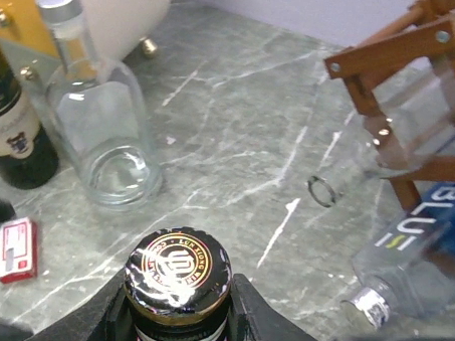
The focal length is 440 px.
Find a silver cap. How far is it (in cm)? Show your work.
Location: (368, 301)
Endpoints: (355, 293), (388, 319)
Apparent size = sqrt((388 - 355)^2 + (319 - 293)^2) = 42 px
True size: about 3.2 cm
Distance from the camera = focal length * true size / apparent size = 440 * 3.2 / 42 = 33.5 cm
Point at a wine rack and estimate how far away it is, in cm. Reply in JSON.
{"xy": [433, 32], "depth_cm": 28.9}
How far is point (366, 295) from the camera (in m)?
0.343
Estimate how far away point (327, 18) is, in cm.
61.3
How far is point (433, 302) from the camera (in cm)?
33.9
